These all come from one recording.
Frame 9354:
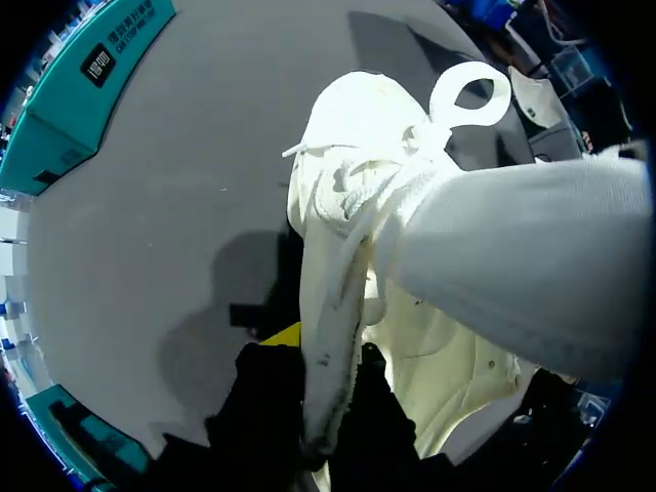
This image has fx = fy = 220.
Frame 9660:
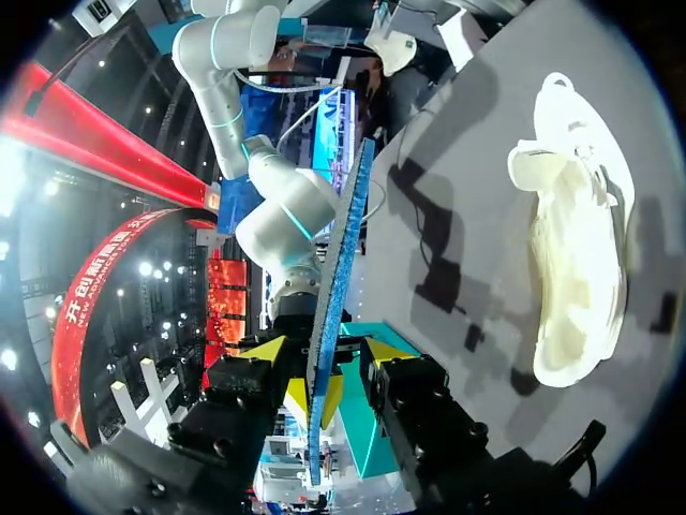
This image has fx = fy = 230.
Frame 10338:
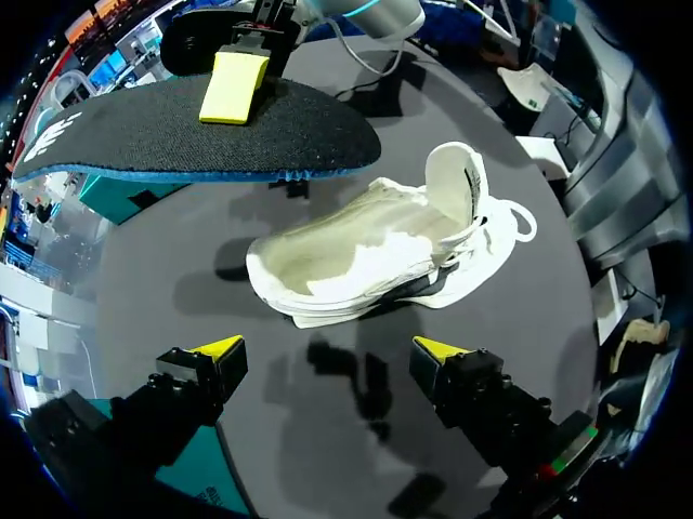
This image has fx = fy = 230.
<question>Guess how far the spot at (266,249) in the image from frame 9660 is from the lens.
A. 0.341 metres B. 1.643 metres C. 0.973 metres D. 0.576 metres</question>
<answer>A. 0.341 metres</answer>
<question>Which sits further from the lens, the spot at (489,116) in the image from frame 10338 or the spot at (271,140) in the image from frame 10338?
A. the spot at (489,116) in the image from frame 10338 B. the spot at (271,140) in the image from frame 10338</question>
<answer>A. the spot at (489,116) in the image from frame 10338</answer>
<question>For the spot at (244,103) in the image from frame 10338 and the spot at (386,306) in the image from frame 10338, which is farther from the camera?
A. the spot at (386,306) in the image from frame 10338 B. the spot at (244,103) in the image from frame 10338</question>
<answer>A. the spot at (386,306) in the image from frame 10338</answer>
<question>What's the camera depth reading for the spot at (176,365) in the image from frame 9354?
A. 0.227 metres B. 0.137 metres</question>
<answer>B. 0.137 metres</answer>
